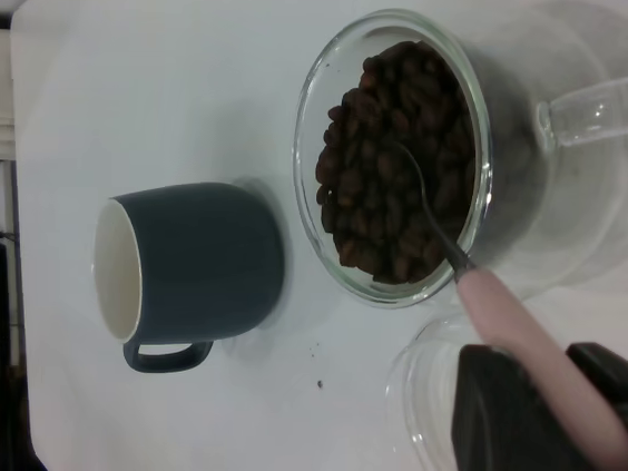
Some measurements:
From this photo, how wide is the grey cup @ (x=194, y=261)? 112mm
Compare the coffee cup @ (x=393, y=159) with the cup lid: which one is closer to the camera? The coffee cup
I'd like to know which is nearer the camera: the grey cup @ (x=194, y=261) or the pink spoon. The pink spoon
